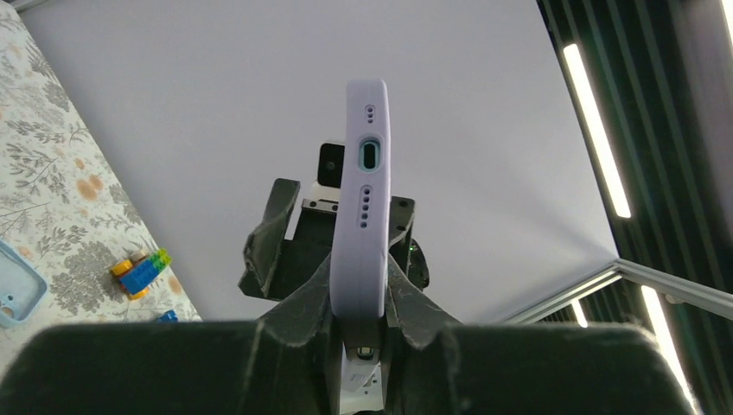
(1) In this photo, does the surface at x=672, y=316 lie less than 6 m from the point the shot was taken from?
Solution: Yes
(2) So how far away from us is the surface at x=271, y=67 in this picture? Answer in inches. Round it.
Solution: That's 30 in.
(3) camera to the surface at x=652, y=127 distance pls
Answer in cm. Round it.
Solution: Looks like 209 cm.
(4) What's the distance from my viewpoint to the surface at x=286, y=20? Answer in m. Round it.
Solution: Its depth is about 0.74 m.
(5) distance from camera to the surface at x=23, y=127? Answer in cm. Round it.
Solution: Looks like 55 cm.
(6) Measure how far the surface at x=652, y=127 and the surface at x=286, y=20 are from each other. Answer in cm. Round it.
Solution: ~223 cm
